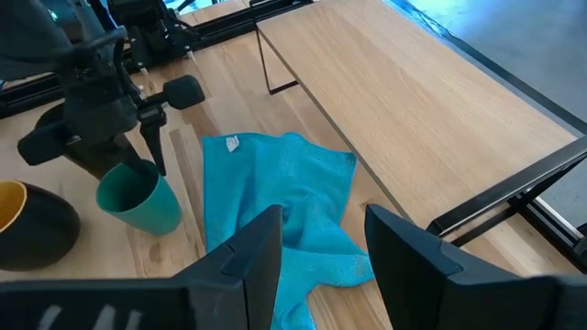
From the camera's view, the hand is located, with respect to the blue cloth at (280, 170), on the right.
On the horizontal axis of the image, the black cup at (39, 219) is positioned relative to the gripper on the left.
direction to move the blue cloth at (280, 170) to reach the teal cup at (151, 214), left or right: left
